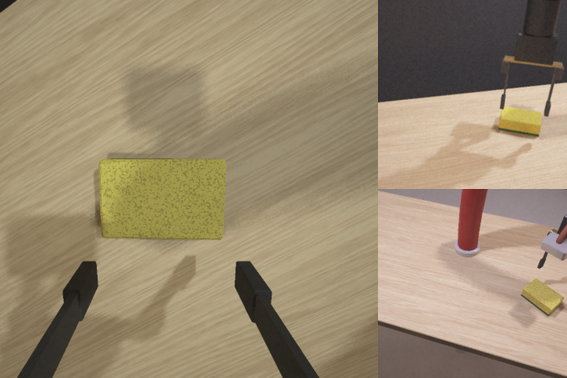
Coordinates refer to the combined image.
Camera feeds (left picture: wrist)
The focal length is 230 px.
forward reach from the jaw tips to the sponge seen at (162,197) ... 0.040 m.
